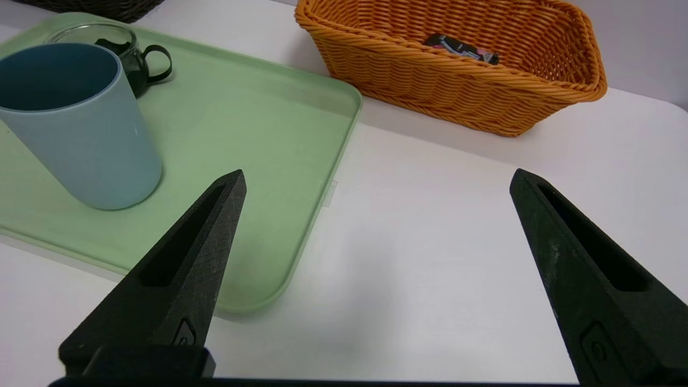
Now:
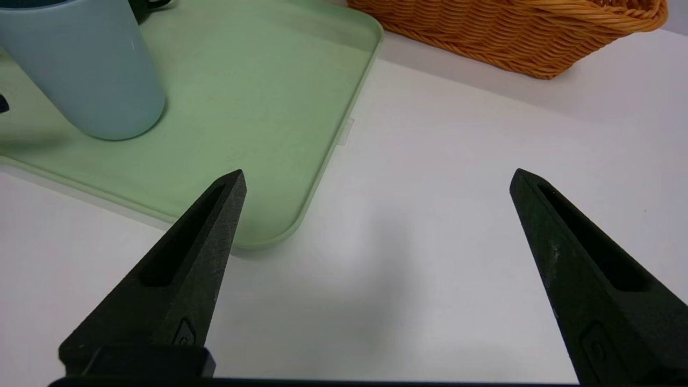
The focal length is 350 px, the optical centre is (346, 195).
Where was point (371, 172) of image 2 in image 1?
[354, 232]
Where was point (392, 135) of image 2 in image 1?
[373, 195]
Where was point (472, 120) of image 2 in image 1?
[446, 178]
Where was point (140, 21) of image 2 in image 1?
[138, 95]
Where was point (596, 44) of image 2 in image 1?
[550, 110]
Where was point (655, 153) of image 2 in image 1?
[613, 203]
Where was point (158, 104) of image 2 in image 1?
[155, 173]
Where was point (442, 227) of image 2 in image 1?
[422, 283]
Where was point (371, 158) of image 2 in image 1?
[354, 218]
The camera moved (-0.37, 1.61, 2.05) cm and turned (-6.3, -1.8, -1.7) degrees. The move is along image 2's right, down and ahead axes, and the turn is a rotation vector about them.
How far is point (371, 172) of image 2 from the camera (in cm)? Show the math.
In image 1: (354, 232)
Lens distortion: small
With the camera's turn undone = (354, 232) rotated by (6.3, 1.8, 1.7) degrees = (364, 194)
Parallax in y = 194 − 172 = 22 px
Pixels from centre = 194 − 195 = -1 px
Depth = (focal length × move down − pixels from centre × move ahead) ÷ parallax = (350 × 1.61 − (-1) × 2.05) ÷ 22 = (563.5 − (-2.05)) ÷ 22 = 565.55 ÷ 22 = 25.7 cm
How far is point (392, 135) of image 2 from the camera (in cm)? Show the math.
In image 1: (373, 195)
Lens distortion: small
With the camera's turn undone = (373, 195) rotated by (6.3, 1.8, 1.7) degrees = (385, 157)
Parallax in y = 157 − 135 = 22 px
Pixels from centre = 157 − 195 = -38 px
Depth = (focal length × move down − pixels from centre × move ahead) ÷ parallax = (350 × 1.61 − (-38) × 2.05) ÷ 22 = (563.5 − (-77.9)) ÷ 22 = 641.4 ÷ 22 = 29.2 cm
